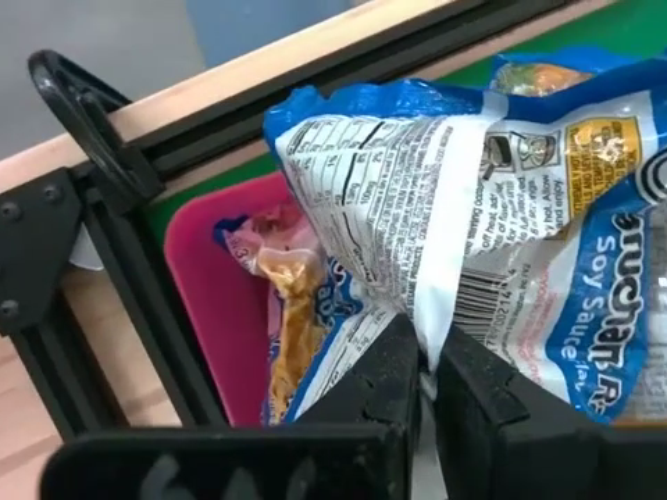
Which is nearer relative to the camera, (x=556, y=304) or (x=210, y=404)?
(x=556, y=304)

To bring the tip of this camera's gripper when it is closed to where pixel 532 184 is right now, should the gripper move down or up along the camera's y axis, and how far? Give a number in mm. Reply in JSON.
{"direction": "up", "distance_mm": 36}

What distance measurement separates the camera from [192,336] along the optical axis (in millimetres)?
226

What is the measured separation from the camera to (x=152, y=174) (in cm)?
21.4

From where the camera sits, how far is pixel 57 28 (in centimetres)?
108.7

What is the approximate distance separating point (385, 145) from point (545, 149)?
0.129ft

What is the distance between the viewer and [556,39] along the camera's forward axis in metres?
0.22

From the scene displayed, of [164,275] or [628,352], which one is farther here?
[164,275]

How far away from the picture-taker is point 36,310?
0.725ft

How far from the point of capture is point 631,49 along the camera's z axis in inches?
8.75

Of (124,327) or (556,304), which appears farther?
(124,327)

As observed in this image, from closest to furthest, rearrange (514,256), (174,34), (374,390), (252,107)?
(374,390), (514,256), (252,107), (174,34)

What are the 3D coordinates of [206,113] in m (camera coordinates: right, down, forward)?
(-0.058, -0.064, 0.217)

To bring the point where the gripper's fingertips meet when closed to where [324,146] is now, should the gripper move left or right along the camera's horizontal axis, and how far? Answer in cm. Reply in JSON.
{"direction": "left", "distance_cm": 2.3}

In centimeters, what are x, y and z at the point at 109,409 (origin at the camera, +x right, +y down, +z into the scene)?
(-11.2, 8.0, 23.6)

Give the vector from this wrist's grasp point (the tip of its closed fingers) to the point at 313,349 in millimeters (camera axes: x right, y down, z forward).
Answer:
(-28, 16, 57)

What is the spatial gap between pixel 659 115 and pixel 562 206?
0.102 feet

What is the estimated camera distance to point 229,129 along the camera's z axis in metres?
0.22

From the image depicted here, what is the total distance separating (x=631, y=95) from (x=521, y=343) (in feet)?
0.22

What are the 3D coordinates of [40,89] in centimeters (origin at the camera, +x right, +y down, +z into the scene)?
(-11.8, -6.5, 19.5)

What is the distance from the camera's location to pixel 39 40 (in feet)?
3.58

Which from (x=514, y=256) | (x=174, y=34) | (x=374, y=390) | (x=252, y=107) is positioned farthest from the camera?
(x=174, y=34)

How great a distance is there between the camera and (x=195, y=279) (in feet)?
0.57

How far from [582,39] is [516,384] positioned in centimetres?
22.8

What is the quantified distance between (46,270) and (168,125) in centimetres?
8.7

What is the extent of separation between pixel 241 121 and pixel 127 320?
11.8cm

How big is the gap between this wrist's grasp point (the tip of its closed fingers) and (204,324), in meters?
0.09
